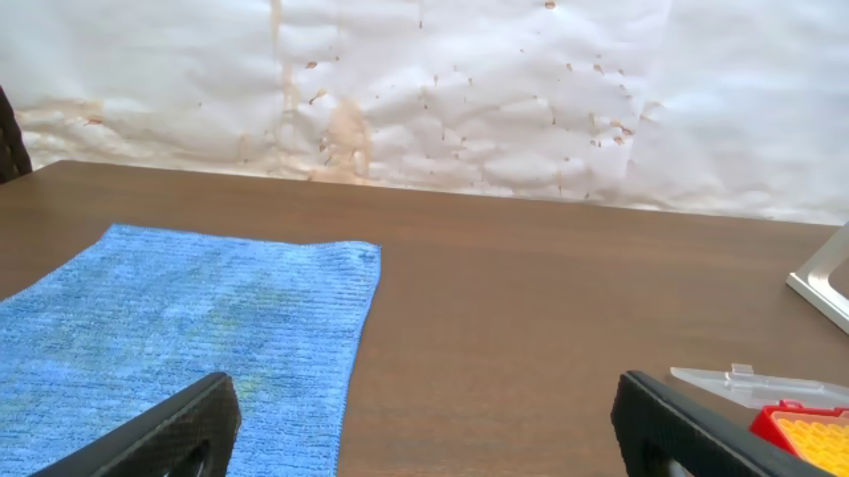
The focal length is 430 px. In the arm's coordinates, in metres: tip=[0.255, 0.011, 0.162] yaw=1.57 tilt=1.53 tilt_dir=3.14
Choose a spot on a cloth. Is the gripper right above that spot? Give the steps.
Cloth: at (173, 306)
Going straight down, the gripper lands: below the picture
Error right in the picture ≈ -0.208 m
Error up in the picture ≈ 0.211 m
Picture right, in the arm's axes = (cos(yaw), sin(yaw)) = (cos(1.57), sin(1.57)) = (0.001, 1.000)
Picture up, in the arm's axes = (-sin(yaw), cos(yaw)) = (-1.000, 0.001)
Move = error right * picture right + error up * picture up = -0.208 * (0.001, 1.000) + 0.211 * (-1.000, 0.001) = (-0.211, -0.208) m
Goal = tip + move = (0.255, 0.011) + (-0.211, -0.208) = (0.044, -0.197) m
Distance to move = sqrt((-0.211)^2 + (-0.208)^2) = 0.296 m
Lined up (within 0.02 m)? 0.296 >= 0.02, so no
